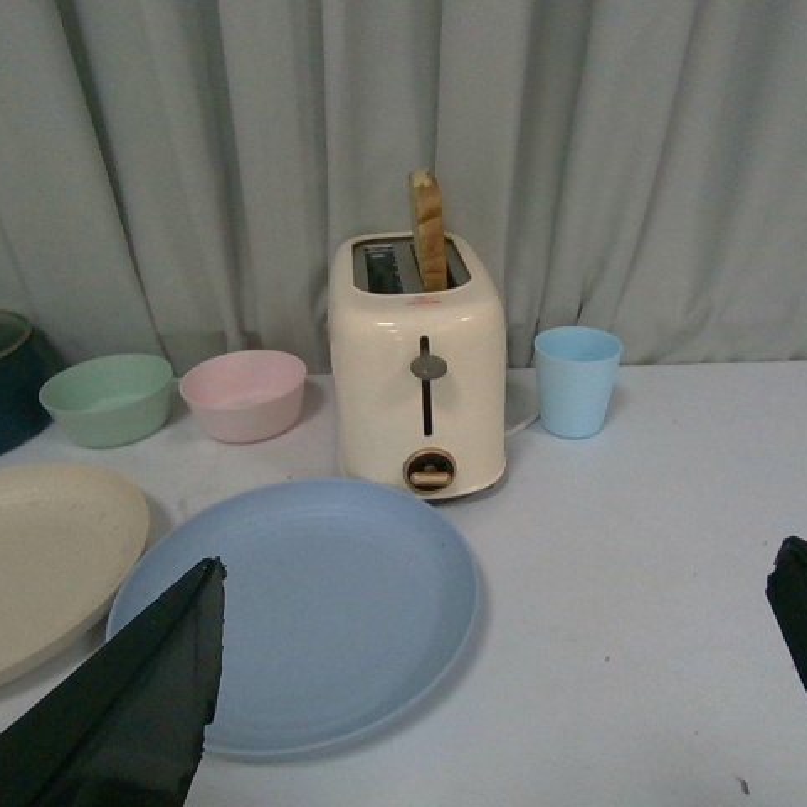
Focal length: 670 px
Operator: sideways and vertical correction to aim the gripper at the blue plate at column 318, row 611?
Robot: left by 0.072 metres and down by 0.258 metres
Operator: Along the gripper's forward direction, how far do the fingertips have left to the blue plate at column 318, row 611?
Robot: 0.233 metres
